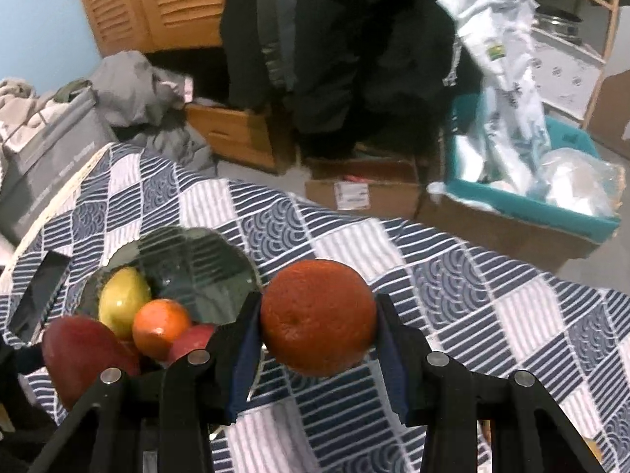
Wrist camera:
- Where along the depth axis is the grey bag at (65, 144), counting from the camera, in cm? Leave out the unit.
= 42.0
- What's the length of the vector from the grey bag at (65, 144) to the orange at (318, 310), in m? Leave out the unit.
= 0.620
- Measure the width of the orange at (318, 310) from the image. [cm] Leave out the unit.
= 4.0
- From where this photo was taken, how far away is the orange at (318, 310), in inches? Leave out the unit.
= 3.7
